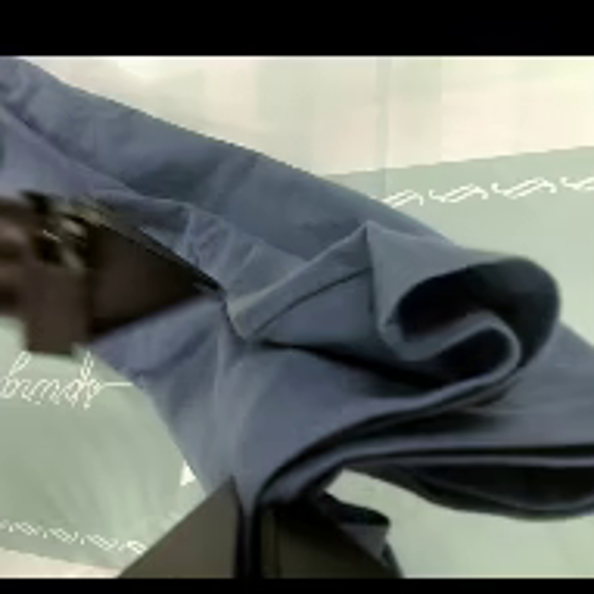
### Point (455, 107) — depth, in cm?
42.1 cm

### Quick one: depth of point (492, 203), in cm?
40.8 cm

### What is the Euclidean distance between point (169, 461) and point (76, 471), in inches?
3.0 in

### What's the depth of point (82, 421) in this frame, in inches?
19.4 in

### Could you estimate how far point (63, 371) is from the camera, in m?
0.506 m

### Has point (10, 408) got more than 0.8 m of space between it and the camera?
no

